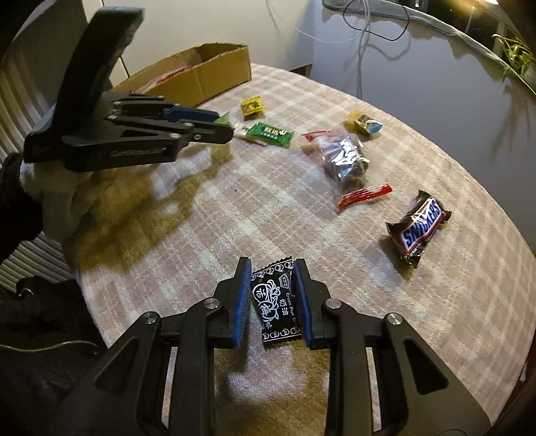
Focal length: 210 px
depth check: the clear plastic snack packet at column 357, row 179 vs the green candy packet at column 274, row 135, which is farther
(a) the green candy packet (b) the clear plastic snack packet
a
